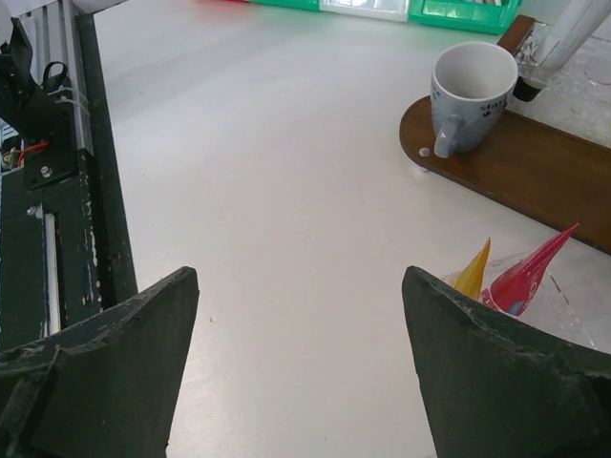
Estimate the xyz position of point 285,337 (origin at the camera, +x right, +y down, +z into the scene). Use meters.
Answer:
(-0.018, 0.102, 0.386)

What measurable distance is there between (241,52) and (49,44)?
34.2 cm

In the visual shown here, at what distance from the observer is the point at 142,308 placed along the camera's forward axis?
10.1 centimetres

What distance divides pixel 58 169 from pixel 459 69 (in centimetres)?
48.3

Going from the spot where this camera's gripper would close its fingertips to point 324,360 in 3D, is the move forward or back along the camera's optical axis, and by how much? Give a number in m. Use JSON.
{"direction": "forward", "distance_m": 0.221}

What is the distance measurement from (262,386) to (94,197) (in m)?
0.316

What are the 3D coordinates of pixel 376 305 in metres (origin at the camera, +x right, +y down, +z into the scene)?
(0.066, 0.072, 0.384)

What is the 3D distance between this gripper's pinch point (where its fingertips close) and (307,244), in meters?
0.275

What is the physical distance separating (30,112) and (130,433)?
549 mm

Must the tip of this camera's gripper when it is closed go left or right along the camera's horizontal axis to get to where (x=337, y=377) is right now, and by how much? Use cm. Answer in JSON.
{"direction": "right", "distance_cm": 3.0}

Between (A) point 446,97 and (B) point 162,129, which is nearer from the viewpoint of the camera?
(A) point 446,97

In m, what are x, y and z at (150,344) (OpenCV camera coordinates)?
(-0.038, 0.029, 0.101)

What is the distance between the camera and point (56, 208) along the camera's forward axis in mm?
502

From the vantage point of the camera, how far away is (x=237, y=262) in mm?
430

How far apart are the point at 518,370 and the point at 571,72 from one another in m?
0.424

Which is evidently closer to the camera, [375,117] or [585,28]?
[585,28]

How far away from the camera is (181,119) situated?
0.536 meters

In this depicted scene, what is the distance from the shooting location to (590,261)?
36.9 centimetres

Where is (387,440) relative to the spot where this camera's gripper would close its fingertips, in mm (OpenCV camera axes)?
(68, 156, 185)

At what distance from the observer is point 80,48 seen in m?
0.655

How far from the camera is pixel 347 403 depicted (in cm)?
35.2

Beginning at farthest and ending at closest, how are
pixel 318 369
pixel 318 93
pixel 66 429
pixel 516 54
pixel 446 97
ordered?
pixel 318 93
pixel 516 54
pixel 318 369
pixel 446 97
pixel 66 429

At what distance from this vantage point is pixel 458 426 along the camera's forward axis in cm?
9.7

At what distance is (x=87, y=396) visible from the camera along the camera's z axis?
0.071m

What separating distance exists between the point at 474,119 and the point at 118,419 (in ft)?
1.166

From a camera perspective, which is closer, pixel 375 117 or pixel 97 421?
pixel 97 421

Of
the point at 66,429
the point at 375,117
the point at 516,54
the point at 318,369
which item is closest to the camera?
the point at 66,429
